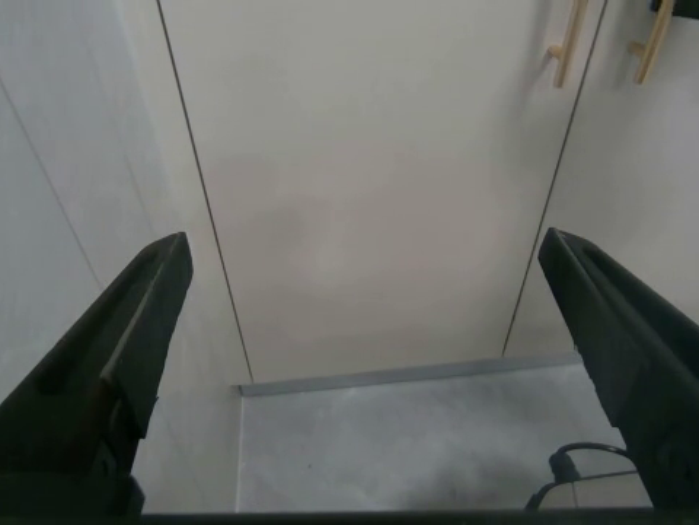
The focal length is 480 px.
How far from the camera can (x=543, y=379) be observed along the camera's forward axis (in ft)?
2.845

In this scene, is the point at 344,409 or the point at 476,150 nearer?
the point at 476,150

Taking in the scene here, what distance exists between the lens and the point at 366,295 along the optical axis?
2.173ft

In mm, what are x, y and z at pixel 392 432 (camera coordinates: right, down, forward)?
(71, 281, 788)

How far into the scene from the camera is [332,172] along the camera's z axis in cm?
52.4

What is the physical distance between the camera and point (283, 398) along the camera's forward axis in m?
0.828

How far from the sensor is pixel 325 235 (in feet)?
1.912

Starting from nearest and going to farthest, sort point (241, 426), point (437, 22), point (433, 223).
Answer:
point (437, 22), point (433, 223), point (241, 426)

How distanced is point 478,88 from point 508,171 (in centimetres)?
11.2

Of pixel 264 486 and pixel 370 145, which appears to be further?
pixel 264 486

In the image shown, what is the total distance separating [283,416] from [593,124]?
62.4 centimetres

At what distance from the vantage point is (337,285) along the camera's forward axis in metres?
0.644

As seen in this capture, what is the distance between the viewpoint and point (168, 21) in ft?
1.335

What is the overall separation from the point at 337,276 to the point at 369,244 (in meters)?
0.068

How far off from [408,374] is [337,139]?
1.602 ft

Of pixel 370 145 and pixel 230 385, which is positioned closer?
pixel 370 145

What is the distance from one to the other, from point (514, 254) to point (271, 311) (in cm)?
33.8

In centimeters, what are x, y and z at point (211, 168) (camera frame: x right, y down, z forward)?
(-14.7, -10.0, 50.4)

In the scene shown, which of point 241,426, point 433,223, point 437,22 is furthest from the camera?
point 241,426

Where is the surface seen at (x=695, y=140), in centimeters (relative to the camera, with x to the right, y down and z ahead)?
(37.9, -13.3, 53.1)

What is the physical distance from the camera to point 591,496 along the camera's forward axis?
48.6 cm

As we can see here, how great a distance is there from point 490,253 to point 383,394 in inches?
13.67

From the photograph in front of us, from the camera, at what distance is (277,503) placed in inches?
27.69
